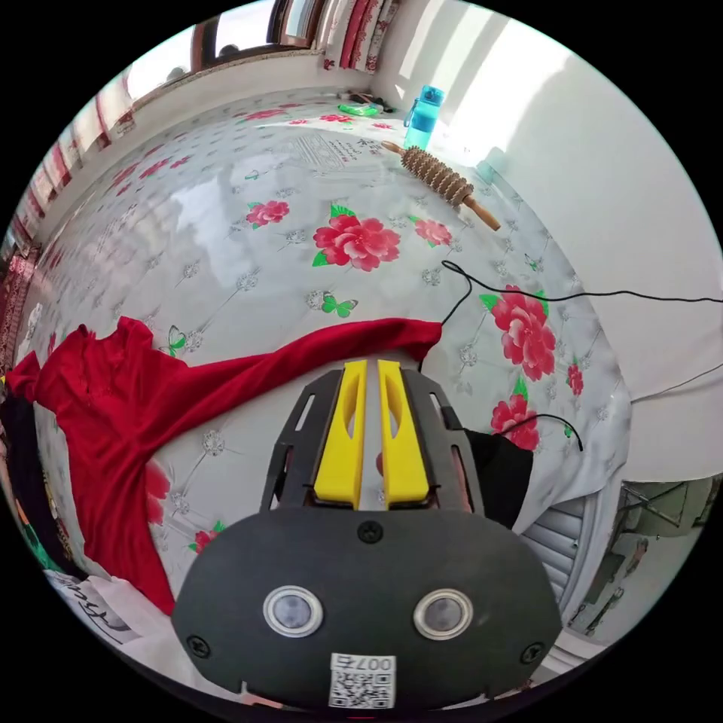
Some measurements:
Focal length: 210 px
nearer to lens (the spot at pixel (318, 266) / the spot at pixel (254, 509)):
the spot at pixel (254, 509)
far object the spot at pixel (486, 261) vs the spot at pixel (500, 218):
the spot at pixel (500, 218)
the spot at pixel (486, 401) depth value:
409 millimetres
measured depth of the spot at pixel (361, 242):
440 millimetres
distance the spot at pixel (318, 266) to the spot at pixel (361, 242):
122 millimetres
the spot at pixel (373, 289) distance from viewpoint:
421 millimetres
distance between the spot at pixel (500, 218) and the spot at pixel (373, 289):
665 millimetres
3D distance between the spot at pixel (486, 261) and the spot at pixel (486, 401):
395 millimetres
